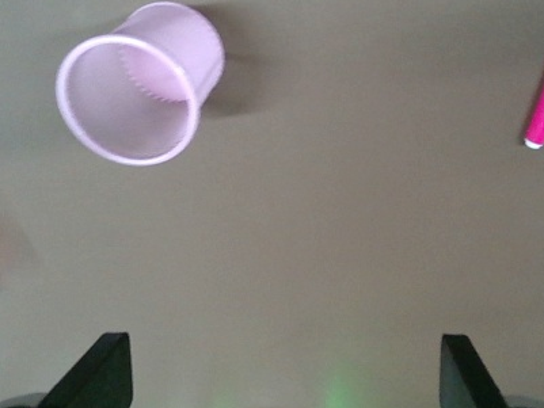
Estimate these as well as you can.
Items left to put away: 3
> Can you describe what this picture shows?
A light purple mesh cup lies on its side on a plain greyish surface, with part of a bright pink object at the right edge and two dark gripper fingers at the bottom.
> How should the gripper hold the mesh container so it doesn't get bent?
Gently, with a light grip.
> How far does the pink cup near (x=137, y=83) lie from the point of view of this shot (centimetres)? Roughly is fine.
43 cm
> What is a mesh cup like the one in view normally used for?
It is normally used for holding pens, pencils and other small desk items.
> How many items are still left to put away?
3 items
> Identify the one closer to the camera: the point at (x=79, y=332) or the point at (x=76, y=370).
The point at (x=76, y=370)
